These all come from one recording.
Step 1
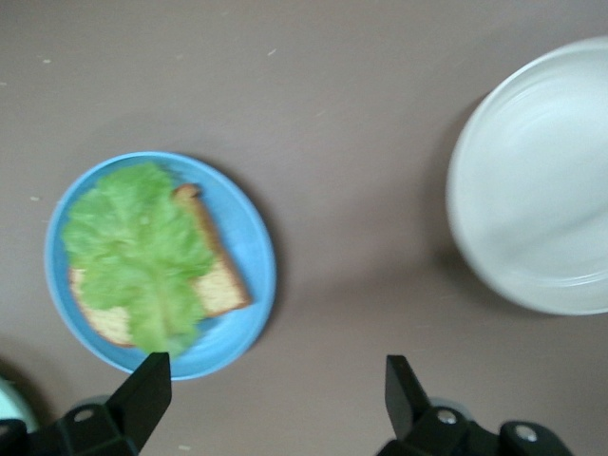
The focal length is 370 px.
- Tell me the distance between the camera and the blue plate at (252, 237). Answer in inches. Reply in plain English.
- Along the camera's viewing axis, the blue plate at (252, 237) is 12.1 inches out.
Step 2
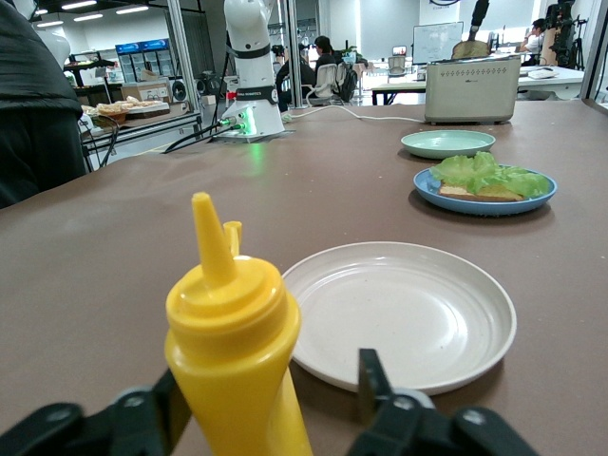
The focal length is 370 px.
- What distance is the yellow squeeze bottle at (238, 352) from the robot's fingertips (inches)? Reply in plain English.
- The distance from the fingertips to the yellow squeeze bottle at (238, 352) is 2.5 inches.
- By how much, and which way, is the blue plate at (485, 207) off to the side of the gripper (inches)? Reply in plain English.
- Compared with the fingertips, the blue plate at (485, 207) sits off to the side by 9.8 inches right.
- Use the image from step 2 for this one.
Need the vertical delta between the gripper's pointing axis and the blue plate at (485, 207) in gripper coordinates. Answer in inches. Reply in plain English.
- The gripper's vertical error to the blue plate at (485, 207), expressed in its own frame, is 2.0 inches up.
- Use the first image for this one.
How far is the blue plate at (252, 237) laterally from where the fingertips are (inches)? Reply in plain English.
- The lateral move that lines the hand up with the blue plate at (252, 237) is 1.3 inches left.
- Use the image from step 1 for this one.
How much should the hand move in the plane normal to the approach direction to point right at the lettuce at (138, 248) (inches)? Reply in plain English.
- To center the lettuce at (138, 248) on the tool axis, the gripper moves 4.8 inches left and 1.2 inches up.
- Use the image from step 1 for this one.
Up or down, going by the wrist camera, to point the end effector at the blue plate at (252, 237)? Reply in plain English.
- Pointing the TCP at the blue plate at (252, 237) means moving it in the image up.
